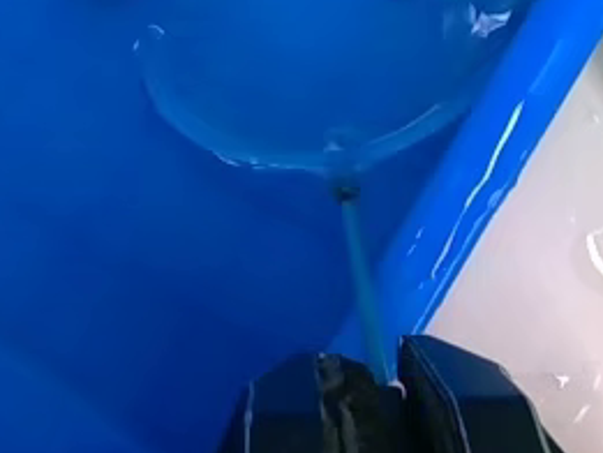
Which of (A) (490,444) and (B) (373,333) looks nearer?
(A) (490,444)

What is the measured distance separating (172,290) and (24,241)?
34mm

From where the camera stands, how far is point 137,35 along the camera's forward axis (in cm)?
19.5

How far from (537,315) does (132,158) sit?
9.1 centimetres

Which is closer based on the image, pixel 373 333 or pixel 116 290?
pixel 373 333

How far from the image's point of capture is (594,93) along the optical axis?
0.19 metres

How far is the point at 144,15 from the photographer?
0.640ft

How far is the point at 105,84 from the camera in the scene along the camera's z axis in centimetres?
19.5

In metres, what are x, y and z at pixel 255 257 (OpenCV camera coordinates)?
(-0.009, 0.007, 0.187)

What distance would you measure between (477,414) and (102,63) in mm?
146

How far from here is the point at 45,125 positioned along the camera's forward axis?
0.20 metres

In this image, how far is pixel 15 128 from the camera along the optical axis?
0.20m

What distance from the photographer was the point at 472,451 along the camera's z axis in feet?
0.22

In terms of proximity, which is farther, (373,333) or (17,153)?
(17,153)

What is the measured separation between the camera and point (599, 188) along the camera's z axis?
0.19 meters

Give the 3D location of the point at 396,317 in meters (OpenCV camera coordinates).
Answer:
(0.012, 0.011, 0.110)

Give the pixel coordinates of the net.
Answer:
(303,79)
